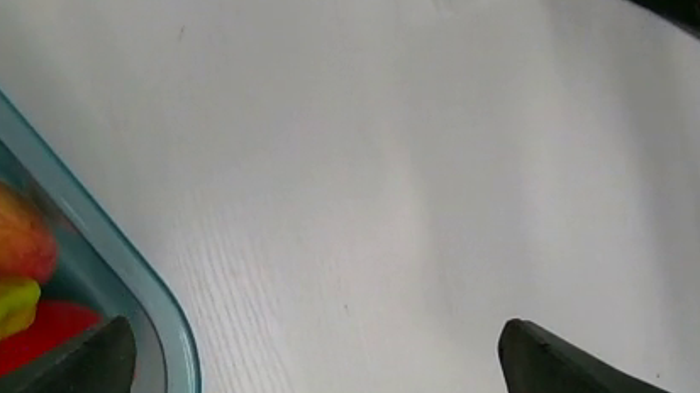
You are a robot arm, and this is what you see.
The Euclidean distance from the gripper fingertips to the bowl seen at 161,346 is 6.5 in.
